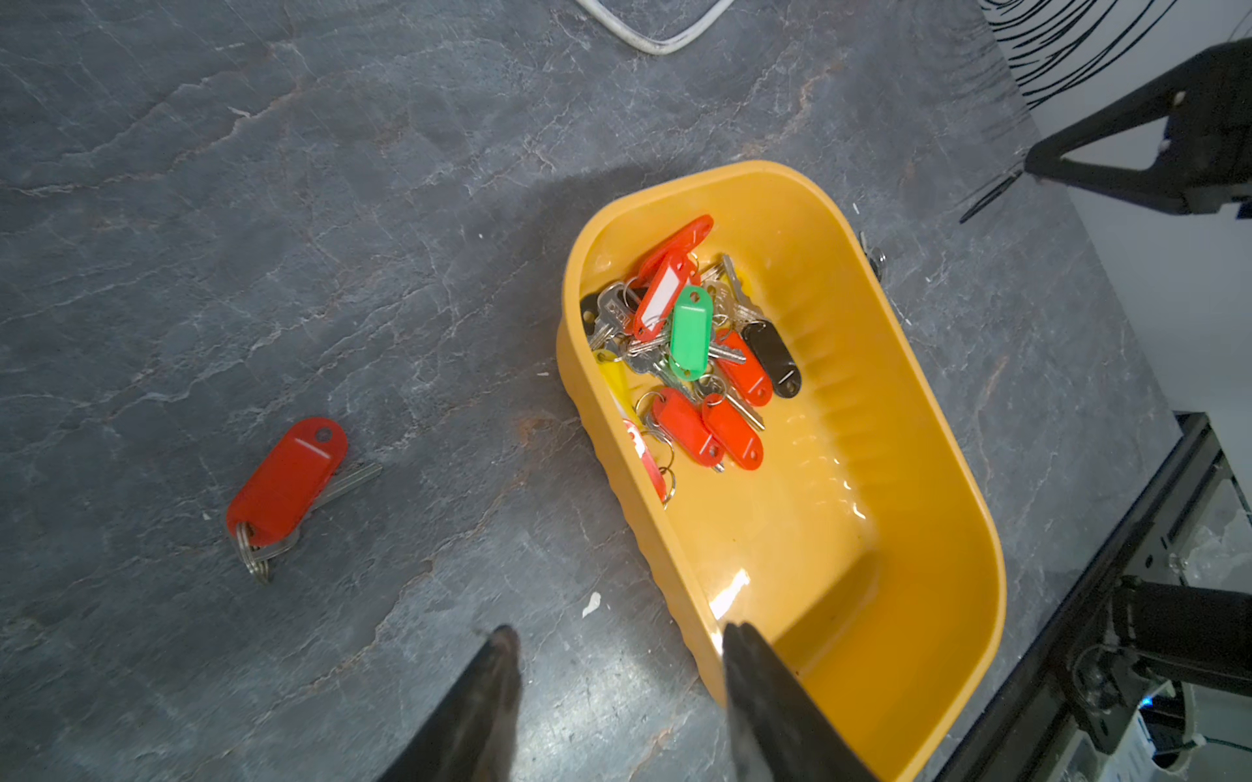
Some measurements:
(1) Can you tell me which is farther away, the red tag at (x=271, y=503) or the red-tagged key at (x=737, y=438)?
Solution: the red-tagged key
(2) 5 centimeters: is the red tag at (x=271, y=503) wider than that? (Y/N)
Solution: N
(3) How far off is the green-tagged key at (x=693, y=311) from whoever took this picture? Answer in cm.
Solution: 24 centimeters
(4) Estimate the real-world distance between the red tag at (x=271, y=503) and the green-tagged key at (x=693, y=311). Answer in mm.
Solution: 202 millimeters
